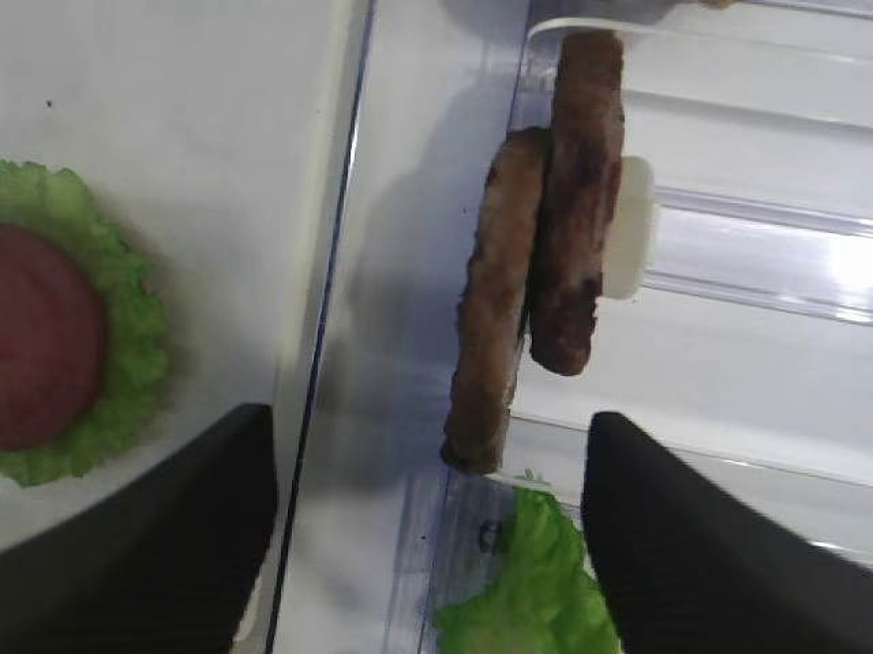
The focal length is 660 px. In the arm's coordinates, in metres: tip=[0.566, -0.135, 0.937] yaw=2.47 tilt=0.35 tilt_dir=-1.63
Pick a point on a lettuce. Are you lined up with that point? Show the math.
Lettuce: at (47, 203)
Going straight down, the gripper lands at: (465, 401)
Gap right in the image: about -0.156 m
Gap up in the image: about 0.050 m
Image right, in the arm's axes = (cos(yaw), sin(yaw)) = (cos(2.47), sin(2.47)) = (-0.783, 0.622)
Image up, in the arm's axes = (-sin(yaw), cos(yaw)) = (-0.622, -0.783)
Move = gap right * image right + gap up * image up = -0.156 * (-0.783, 0.622) + 0.050 * (-0.622, -0.783) = (0.091, -0.136) m
Goal = tip + move = (0.566, -0.135) + (0.091, -0.136) = (0.657, -0.271) m
Distance to move = sqrt(0.091^2 + (-0.136)^2) = 0.164 m
Lined up (within 0.02 m)? 0.164 >= 0.02, so no
